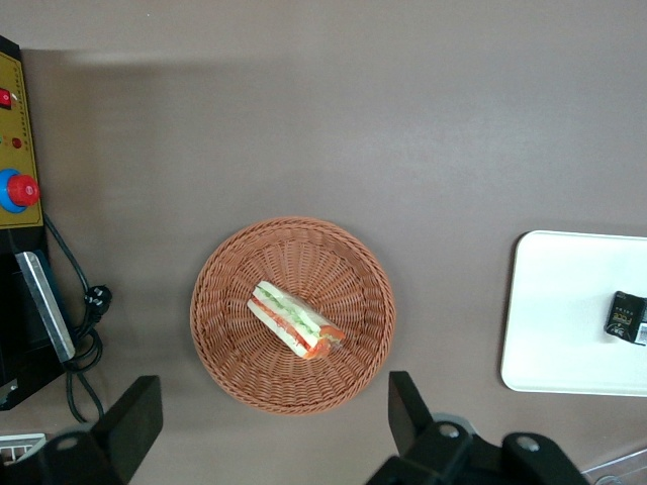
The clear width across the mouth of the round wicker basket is 10.8 inches.
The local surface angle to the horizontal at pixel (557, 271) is 0 deg.
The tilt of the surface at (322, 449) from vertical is 90 deg.
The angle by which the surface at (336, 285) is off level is 1 deg.
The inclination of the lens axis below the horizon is 84 deg.
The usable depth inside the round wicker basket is 1.6 inches.
